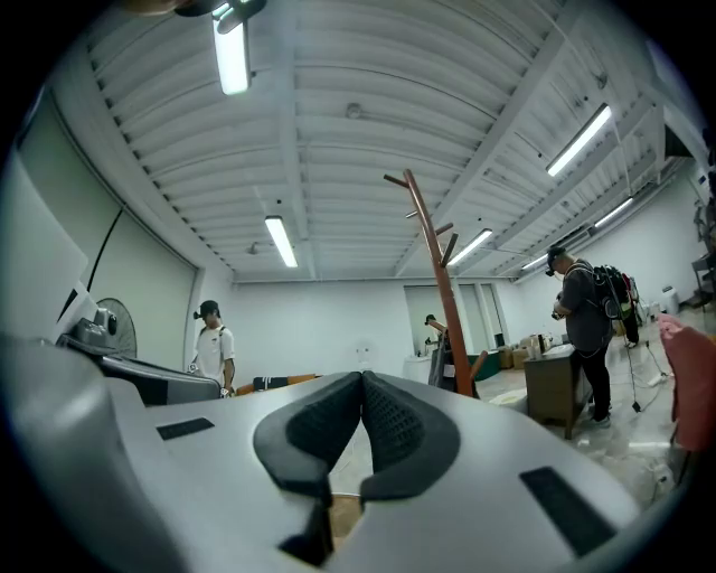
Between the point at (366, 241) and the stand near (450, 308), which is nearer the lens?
The stand near (450, 308)
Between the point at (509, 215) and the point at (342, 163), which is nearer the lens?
The point at (342, 163)
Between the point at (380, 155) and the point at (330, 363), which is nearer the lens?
The point at (380, 155)
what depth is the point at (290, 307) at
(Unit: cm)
About 435 centimetres
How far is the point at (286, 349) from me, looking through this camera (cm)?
About 400 centimetres
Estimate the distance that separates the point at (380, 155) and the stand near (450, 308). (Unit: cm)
About 221 centimetres
